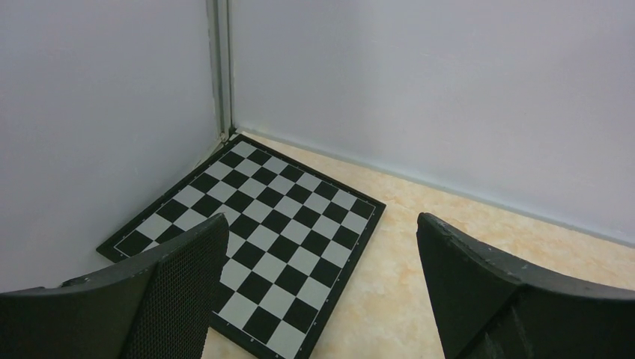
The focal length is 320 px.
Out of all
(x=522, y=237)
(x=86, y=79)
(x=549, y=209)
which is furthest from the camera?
(x=549, y=209)

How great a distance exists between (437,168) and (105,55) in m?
0.576

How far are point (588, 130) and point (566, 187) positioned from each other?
0.126 m

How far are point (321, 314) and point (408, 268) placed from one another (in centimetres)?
17.1

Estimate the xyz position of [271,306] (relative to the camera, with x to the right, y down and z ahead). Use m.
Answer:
(-0.066, 0.164, 0.417)

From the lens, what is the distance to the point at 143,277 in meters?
0.079

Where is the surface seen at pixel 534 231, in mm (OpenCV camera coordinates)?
(409, 101, 620)

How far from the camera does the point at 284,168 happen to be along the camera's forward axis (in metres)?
0.599

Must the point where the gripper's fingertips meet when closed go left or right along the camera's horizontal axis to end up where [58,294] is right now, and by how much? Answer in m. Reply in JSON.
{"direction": "left", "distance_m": 0.045}

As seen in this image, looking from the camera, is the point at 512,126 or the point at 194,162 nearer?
the point at 512,126

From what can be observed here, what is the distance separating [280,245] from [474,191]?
0.424 metres

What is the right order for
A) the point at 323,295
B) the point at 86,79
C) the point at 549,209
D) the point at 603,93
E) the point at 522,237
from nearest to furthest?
the point at 86,79
the point at 323,295
the point at 603,93
the point at 522,237
the point at 549,209

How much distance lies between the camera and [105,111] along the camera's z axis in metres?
0.387

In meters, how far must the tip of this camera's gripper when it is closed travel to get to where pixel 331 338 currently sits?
0.331

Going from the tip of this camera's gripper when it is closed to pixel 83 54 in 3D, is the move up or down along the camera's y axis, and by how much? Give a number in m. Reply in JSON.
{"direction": "up", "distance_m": 0.150}

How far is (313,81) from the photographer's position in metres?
0.604

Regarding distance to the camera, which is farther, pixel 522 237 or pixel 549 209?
pixel 549 209

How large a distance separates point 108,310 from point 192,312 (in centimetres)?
4.4

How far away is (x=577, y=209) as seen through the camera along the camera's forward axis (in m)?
0.636

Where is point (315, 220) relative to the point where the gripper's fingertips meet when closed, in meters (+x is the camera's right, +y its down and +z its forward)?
(-0.012, 0.047, 0.378)

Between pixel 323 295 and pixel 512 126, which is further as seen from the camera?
pixel 512 126

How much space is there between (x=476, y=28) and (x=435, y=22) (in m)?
0.061

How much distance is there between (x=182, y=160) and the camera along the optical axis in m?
0.592

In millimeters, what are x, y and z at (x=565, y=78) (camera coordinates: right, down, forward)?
(374, -156, 492)

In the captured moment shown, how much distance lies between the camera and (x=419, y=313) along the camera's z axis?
0.466m

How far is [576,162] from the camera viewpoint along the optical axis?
0.575 meters

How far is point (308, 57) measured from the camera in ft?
1.889
